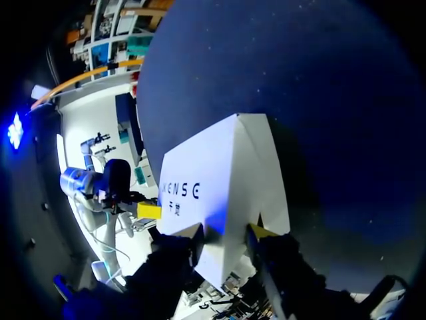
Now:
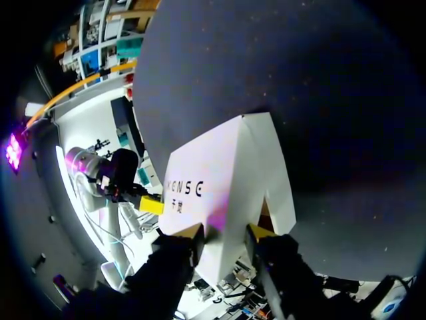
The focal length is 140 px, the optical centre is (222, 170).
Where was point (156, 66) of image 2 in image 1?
[161, 64]
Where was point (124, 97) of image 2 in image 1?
[128, 93]
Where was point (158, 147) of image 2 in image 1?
[158, 148]
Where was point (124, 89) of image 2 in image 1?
[130, 85]
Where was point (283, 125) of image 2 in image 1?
[277, 127]
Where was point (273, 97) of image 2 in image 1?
[268, 98]
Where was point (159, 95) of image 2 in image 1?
[161, 94]
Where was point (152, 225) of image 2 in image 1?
[144, 225]
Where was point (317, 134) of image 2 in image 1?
[312, 137]
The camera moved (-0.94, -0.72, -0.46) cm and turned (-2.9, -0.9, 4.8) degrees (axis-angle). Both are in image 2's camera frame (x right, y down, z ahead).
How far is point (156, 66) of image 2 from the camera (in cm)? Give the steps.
Same point in image 1: (161, 64)
Lens distortion: too large to triangulate
Depth by eye ~ 25.1 cm
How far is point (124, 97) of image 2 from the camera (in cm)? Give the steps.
Same point in image 1: (128, 93)
Lens distortion: too large to triangulate
Depth by eye ~ 98.7 cm
